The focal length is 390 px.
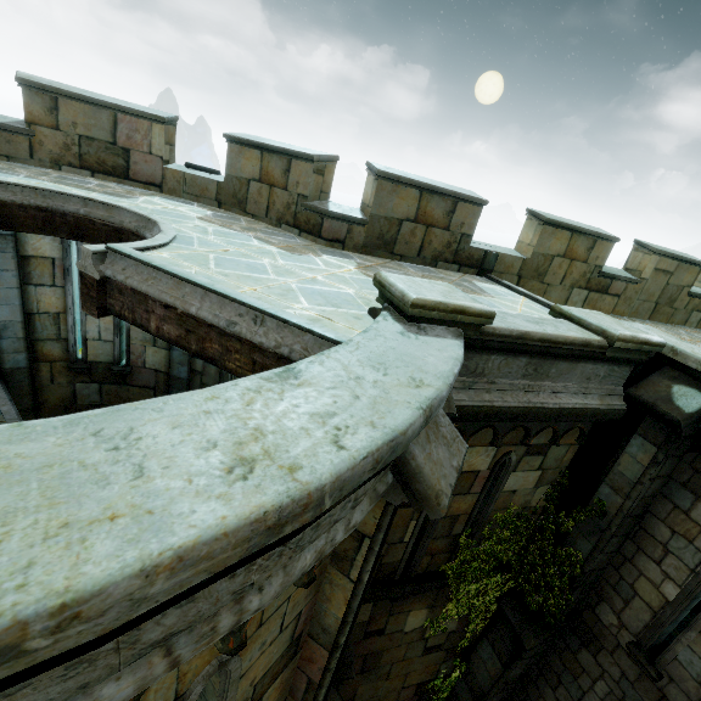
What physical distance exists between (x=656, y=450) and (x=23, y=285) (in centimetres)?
1184

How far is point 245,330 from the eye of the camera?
318cm

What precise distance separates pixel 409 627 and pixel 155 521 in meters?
7.32

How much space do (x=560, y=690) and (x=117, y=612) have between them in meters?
8.68

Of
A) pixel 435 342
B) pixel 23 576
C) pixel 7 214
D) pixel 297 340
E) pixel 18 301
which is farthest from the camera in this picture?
pixel 18 301

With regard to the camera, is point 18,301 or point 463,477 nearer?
point 463,477

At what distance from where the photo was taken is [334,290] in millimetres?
4573

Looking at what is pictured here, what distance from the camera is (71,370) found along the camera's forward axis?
9491 millimetres

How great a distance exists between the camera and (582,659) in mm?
6289

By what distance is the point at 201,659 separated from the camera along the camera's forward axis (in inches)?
85.1

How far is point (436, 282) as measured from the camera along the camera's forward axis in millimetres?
4349

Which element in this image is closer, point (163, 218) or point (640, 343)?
point (640, 343)

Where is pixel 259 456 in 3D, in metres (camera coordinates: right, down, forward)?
(-0.36, 0.42, 1.54)

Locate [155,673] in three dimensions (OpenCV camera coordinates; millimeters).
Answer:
(-728, 1205, 1444)

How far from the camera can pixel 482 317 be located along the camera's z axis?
3797 mm

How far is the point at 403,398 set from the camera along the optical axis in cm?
225

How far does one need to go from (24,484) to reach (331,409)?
119cm

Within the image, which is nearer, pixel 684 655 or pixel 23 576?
pixel 23 576

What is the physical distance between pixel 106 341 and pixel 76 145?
423cm

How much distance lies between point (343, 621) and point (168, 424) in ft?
9.18

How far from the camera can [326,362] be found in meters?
2.46

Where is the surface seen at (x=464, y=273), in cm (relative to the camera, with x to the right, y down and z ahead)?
(241, -163, 822)

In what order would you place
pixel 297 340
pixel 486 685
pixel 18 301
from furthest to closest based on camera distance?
pixel 18 301 → pixel 486 685 → pixel 297 340
